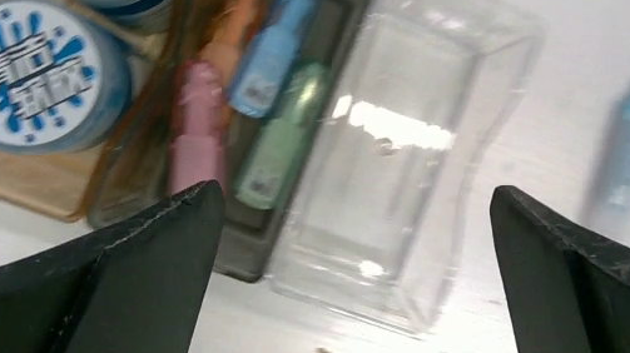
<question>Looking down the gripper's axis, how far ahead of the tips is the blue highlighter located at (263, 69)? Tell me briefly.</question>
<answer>Approx. 10.9 cm.</answer>
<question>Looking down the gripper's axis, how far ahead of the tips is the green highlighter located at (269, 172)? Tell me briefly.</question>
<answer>Approx. 7.1 cm.</answer>
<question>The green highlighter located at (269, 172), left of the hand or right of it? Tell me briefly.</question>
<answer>Left, judging by the image.</answer>
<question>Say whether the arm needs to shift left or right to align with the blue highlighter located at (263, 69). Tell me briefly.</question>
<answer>Hmm, left.</answer>
